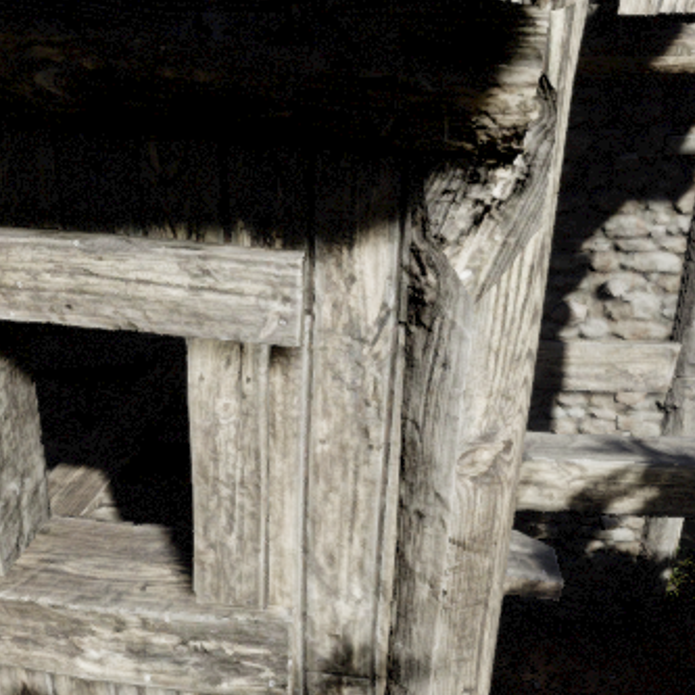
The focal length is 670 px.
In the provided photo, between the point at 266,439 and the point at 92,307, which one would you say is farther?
the point at 266,439

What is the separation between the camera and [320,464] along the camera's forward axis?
2.01m

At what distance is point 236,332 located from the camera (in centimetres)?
180

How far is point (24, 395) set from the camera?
235 cm

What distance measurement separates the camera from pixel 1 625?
2.21 metres

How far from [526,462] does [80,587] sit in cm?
320

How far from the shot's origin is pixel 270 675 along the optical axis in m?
2.19

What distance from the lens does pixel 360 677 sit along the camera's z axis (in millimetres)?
2293

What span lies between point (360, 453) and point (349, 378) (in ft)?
0.79

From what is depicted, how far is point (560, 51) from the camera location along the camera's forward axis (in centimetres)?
158

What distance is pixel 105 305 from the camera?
1.81 meters

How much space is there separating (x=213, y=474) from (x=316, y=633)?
0.70 meters

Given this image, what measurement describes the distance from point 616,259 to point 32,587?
5732 mm

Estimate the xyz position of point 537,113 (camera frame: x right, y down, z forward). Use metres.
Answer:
(0.45, -0.55, 1.66)

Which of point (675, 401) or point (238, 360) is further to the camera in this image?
point (675, 401)

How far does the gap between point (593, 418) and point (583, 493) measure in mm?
2450

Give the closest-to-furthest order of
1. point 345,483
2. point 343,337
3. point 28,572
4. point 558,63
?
point 558,63 → point 343,337 → point 345,483 → point 28,572

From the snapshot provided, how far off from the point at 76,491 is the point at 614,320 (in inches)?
200

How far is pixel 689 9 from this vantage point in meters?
3.31

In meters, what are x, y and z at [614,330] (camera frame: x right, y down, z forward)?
(2.57, -0.14, 6.63)

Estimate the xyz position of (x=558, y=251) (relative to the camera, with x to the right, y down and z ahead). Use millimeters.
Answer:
(1941, -871, 6384)

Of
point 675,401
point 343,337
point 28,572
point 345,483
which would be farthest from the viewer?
point 675,401

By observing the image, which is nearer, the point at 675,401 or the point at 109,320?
the point at 109,320
